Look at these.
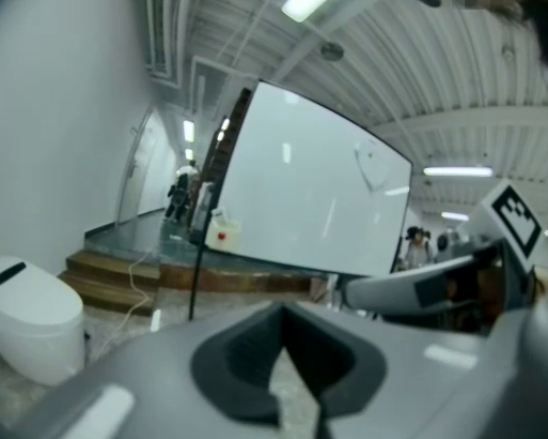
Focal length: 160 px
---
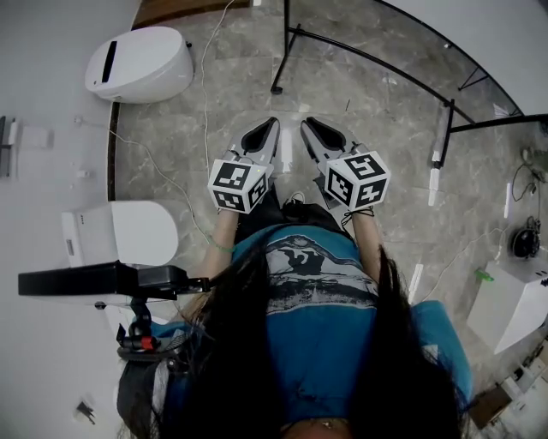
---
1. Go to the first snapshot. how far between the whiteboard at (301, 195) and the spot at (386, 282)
Straight line: 66.9 centimeters.
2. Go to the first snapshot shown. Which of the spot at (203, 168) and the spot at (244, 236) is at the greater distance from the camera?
Looks like the spot at (203, 168).
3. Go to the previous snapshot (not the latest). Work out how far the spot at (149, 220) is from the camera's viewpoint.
It's 296.1 centimeters away.
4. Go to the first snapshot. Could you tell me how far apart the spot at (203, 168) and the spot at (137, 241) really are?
About 202.4 centimeters, straight-line.
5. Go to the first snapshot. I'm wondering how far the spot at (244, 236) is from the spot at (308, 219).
30.5 centimeters or so.
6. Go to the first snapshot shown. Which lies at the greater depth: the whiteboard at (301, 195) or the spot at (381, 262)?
the spot at (381, 262)
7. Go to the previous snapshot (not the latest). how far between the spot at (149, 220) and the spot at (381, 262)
~391.1 centimeters
